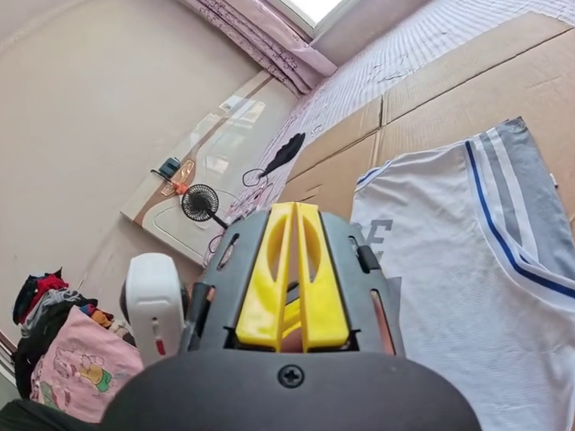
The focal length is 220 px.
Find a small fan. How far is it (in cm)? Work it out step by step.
Location: (200, 202)
Endpoints: (202, 221), (211, 188)
Size in the image = sqrt((211 - 202)**2 + (221 - 188)**2) = 34 px
Actual size ~ 22.4 cm
Distance from the camera = focal length * actual size / size in the image = 220 * 22.4 / 34 = 144.9 cm
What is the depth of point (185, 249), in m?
1.556
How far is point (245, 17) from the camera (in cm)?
233.7
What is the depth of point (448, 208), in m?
0.337
